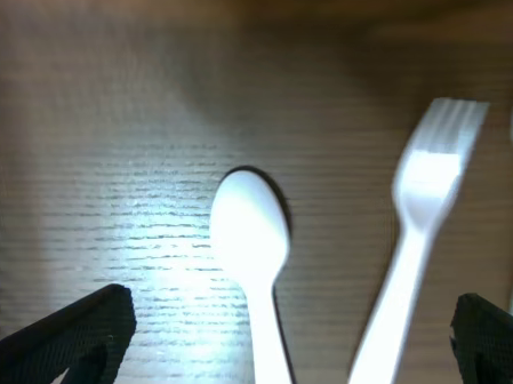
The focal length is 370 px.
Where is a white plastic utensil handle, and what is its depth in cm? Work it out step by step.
Pixel: (374, 372)
Opposite edges: (374, 307), (410, 319)
Span in pixels = √((410 - 374)² + (319 - 307)²) = 38 px
Real span ≈ 1.9 cm
Depth = focal length · real span / span in pixels = 370 · 1.9 / 38 = 18.5 cm
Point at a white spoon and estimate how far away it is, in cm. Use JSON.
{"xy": [249, 230], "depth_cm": 16.2}
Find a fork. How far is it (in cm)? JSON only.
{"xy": [437, 153], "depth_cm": 15.8}
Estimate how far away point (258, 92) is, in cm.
14.7
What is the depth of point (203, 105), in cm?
14.8
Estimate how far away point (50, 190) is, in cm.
15.5
